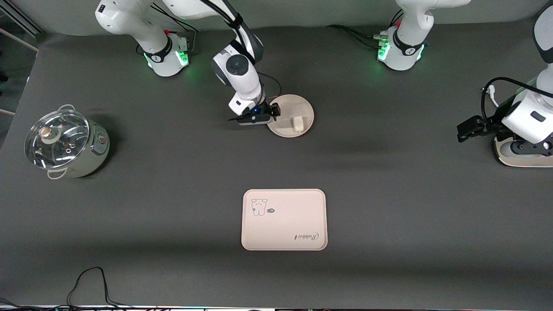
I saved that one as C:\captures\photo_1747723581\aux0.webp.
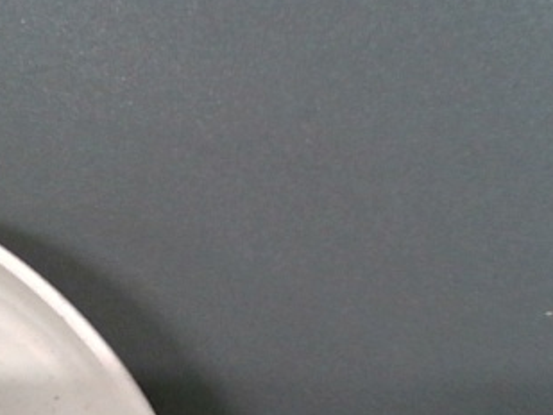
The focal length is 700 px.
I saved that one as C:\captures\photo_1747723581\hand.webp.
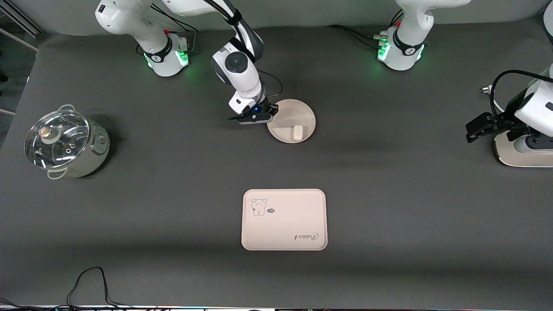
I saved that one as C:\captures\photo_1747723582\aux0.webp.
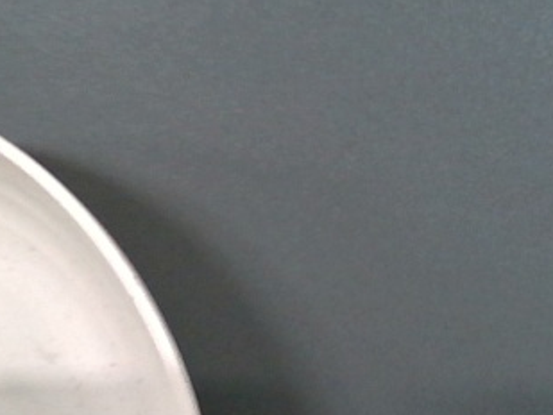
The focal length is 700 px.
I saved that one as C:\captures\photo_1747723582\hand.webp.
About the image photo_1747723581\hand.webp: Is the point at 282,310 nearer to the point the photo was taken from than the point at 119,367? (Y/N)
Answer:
N.
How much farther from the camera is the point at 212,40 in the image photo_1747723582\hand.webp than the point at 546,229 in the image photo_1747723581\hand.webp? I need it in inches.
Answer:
1.1in.
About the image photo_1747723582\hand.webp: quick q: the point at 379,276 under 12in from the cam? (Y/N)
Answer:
Y.
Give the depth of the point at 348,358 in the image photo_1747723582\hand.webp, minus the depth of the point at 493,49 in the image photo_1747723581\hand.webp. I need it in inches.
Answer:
1.0in.
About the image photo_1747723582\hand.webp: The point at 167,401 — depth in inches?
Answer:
6.8in.
